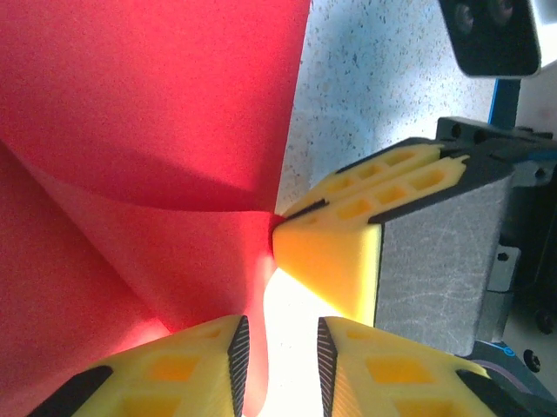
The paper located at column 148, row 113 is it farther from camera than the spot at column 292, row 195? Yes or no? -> no
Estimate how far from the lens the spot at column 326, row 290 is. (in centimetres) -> about 10.6 centimetres
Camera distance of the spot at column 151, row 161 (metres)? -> about 0.087 metres
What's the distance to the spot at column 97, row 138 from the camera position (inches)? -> about 3.0 inches
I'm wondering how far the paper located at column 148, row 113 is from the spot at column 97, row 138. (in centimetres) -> about 1.4 centimetres
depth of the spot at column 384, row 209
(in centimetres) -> about 9.5 centimetres
